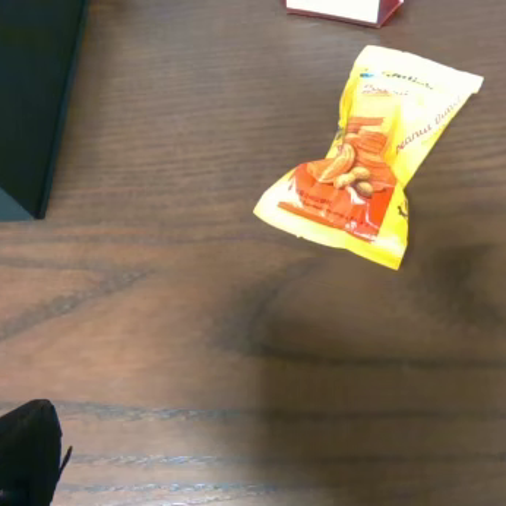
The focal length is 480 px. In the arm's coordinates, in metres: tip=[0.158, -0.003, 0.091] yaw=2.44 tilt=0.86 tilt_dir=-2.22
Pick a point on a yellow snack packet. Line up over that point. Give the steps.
Yellow snack packet: at (337, 199)
Spot straight below the gripper: (295, 455)
Offset right in the picture ~ 0.018 m
Offset up in the picture ~ 0.098 m
Picture right, in the arm's axes = (cos(yaw), sin(yaw)) = (cos(2.44), sin(2.44)) = (-0.764, 0.645)
Picture up, in the arm's axes = (-sin(yaw), cos(yaw)) = (-0.645, -0.764)
Move = offset right * picture right + offset up * picture up = 0.018 * (-0.764, 0.645) + 0.098 * (-0.645, -0.764) = (-0.077, -0.063) m
New position = tip + move = (0.158, -0.003) + (-0.077, -0.063) = (0.081, -0.066) m
Length of the move = sqrt((-0.077)**2 + (-0.063)**2) = 0.099 m
Already lined up (within 0.02 m)? 0.099 >= 0.02, so no
